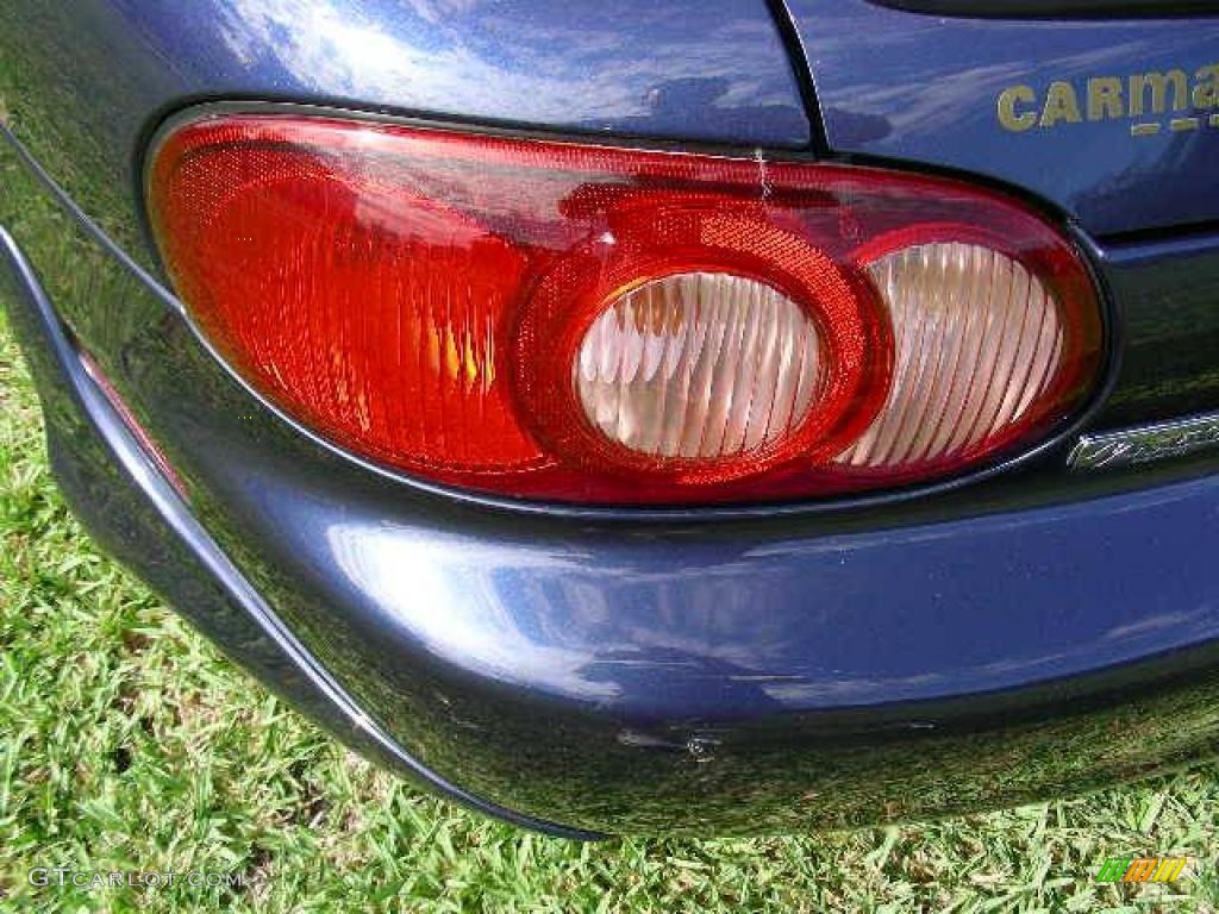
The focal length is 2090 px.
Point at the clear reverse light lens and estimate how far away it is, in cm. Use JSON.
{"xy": [700, 365], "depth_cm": 83.7}
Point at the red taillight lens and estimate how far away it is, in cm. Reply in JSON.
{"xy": [624, 312], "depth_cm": 83.3}
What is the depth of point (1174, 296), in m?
0.862
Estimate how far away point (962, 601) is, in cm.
88.7
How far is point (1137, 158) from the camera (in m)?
0.834
